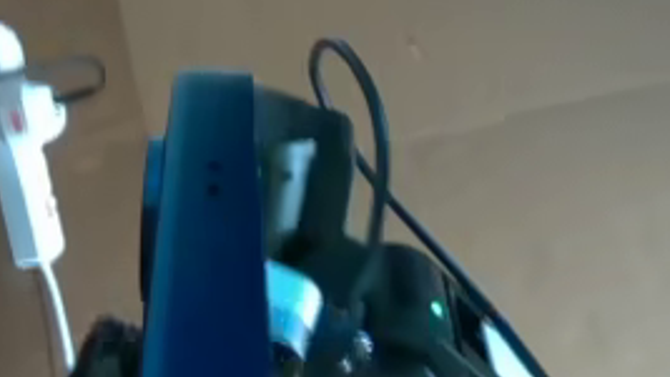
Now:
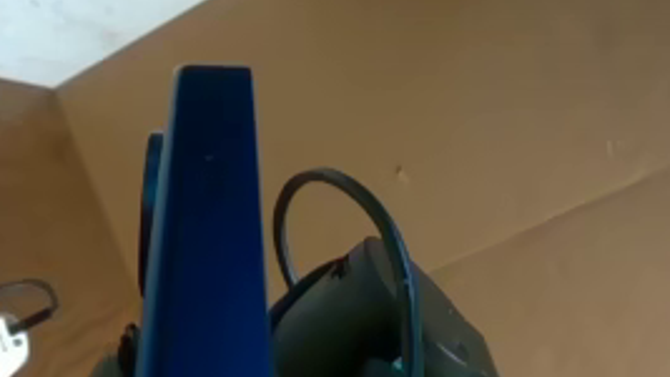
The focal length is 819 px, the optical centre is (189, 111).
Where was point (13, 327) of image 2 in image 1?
[56, 98]
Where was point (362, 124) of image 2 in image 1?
out of view
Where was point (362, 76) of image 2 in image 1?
out of view
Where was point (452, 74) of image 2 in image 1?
out of view
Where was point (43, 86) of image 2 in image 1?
out of view
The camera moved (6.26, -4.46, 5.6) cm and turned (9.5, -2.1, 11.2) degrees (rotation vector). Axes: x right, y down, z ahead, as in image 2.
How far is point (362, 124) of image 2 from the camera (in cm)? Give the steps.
In image 1: out of view, so can't triangulate
Depth by eye ≈ 92.8 cm
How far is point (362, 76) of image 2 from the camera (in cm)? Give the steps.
In image 1: out of view, so can't triangulate
Depth by eye ≈ 92.9 cm
